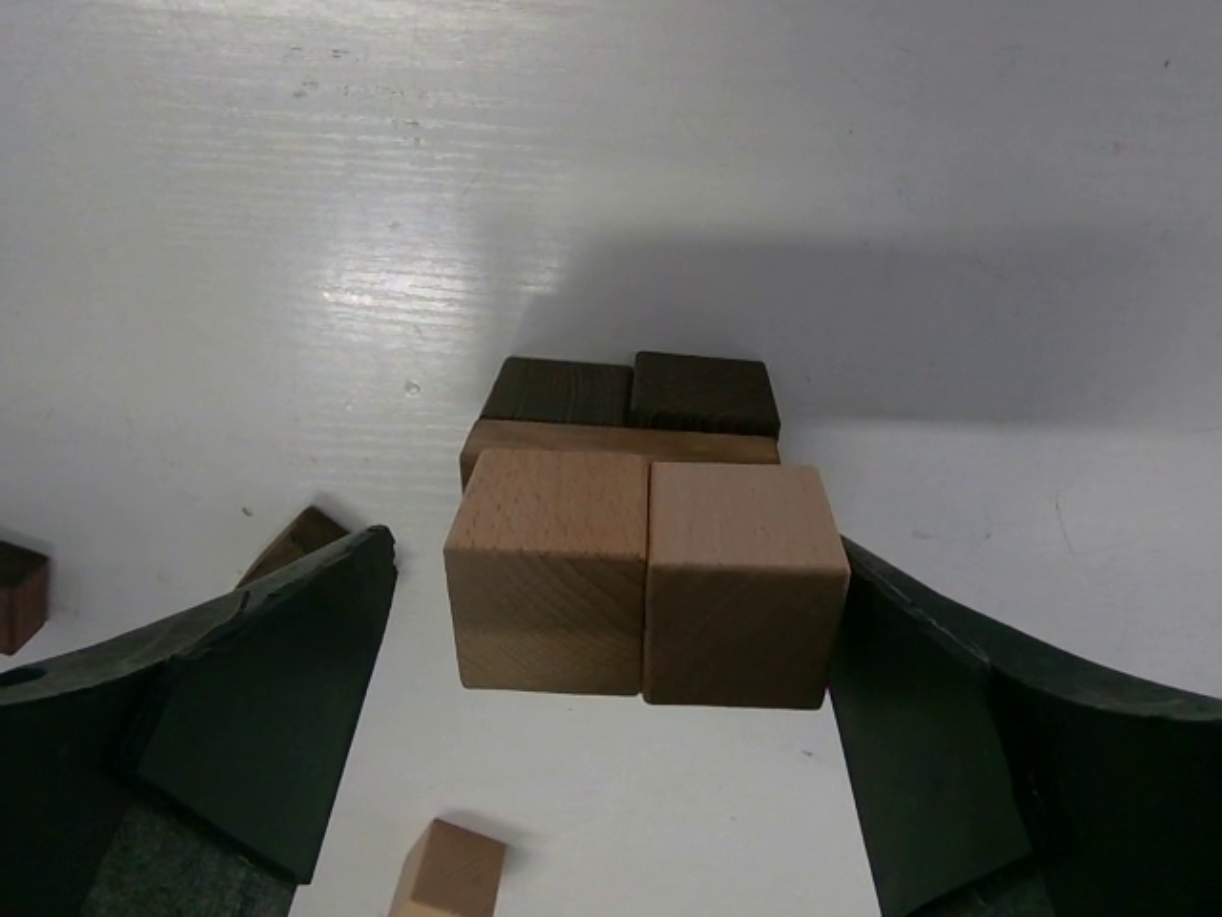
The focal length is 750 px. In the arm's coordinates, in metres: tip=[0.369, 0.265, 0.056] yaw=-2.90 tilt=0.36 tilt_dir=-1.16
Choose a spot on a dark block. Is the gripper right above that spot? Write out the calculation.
Dark block: pixel (680, 392)
Going straight down, the gripper lands at: (599, 547)
Offset right in the image ~ 0.015 m
Offset up in the image ~ 0.025 m
Image right, in the arm's axes = (cos(yaw), sin(yaw)) = (cos(-2.90), sin(-2.90)) = (-0.971, -0.239)
Image up, in the arm's axes = (-sin(yaw), cos(yaw)) = (0.239, -0.971)
Move = offset right * image right + offset up * image up = 0.015 * (-0.971, -0.239) + 0.025 * (0.239, -0.971) = (-0.009, -0.028) m
Target = tip + move = (0.369, 0.265) + (-0.009, -0.028) = (0.360, 0.237) m
Distance to move = sqrt((-0.009)**2 + (-0.028)**2) = 0.029 m
Lined up (within 0.02 m)? 0.029 >= 0.02, so no
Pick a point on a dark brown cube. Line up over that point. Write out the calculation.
Dark brown cube: pixel (23, 568)
Going straight down, the gripper lands at: (599, 547)
Offset right in the image ~ -0.165 m
Offset up in the image ~ -0.040 m
Image right, in the arm's axes = (cos(yaw), sin(yaw)) = (cos(-2.90), sin(-2.90)) = (-0.971, -0.239)
Image up, in the arm's axes = (-sin(yaw), cos(yaw)) = (0.239, -0.971)
Move = offset right * image right + offset up * image up = -0.165 * (-0.971, -0.239) + (-0.040) * (0.239, -0.971) = (0.151, 0.078) m
Target = tip + move = (0.369, 0.265) + (0.151, 0.078) = (0.520, 0.343) m
Distance to move = sqrt(0.151**2 + 0.078**2) = 0.170 m
Lined up already (within 0.02 m)? 0.170 >= 0.02, so no
